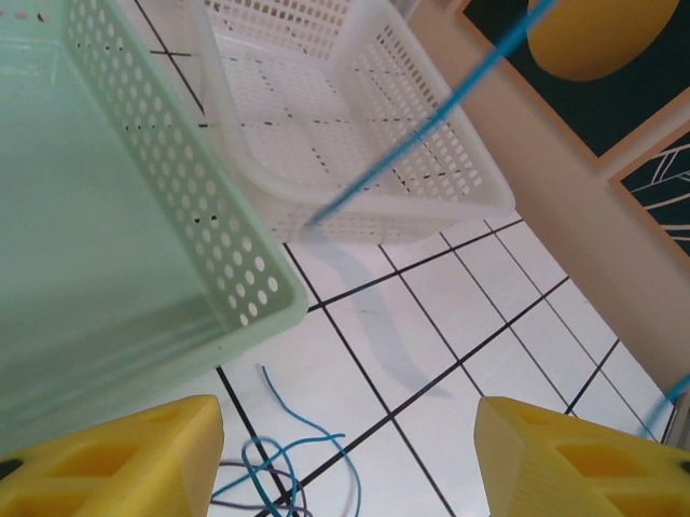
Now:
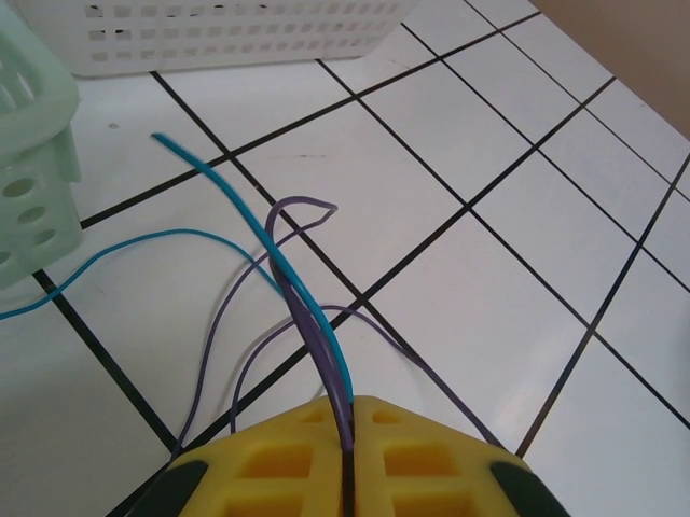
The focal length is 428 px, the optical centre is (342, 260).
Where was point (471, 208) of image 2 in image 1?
[462, 364]
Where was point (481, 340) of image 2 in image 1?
[459, 457]
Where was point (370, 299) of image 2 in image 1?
[395, 417]
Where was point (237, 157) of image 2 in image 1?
[326, 306]
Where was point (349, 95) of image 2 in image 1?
[394, 270]
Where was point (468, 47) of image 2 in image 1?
[471, 243]
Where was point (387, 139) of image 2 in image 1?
[414, 306]
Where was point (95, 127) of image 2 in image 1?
hidden
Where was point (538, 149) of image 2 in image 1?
[510, 326]
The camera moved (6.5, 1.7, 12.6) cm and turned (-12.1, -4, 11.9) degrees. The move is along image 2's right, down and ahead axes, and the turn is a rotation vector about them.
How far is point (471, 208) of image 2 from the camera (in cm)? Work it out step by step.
Same point in image 1: (462, 364)
Lens distortion: small
Corrected for the turn = (462, 364) rotated by (12.1, 4, -11.9) degrees = (501, 244)
Shift in y = 244 - 208 = 36 px
Pixels from centre = 244 - 260 = -16 px
Depth = (focal length · move down - pixels from centre · move ahead) / shift = (428 · 1.7 - (-16) · 12.6) / 36 = (727.6 - (-201.6)) / 36 = 929.2 / 36 = 25.8 cm
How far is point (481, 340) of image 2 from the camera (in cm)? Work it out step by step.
Same point in image 1: (459, 457)
Lens distortion: small
Corrected for the turn = (459, 457) rotated by (12.1, 4, -11.9) degrees = (511, 330)
Shift in x = 511 - 481 = 30 px
Pixels from centre = 511 - 342 = 169 px
Depth = (focal length · move right - pixels from centre · move ahead) / shift = (428 · 6.5 - 169 · 12.6) / 30 = (2782 - 2129.4) / 30 = 652.6 / 30 = 21.8 cm
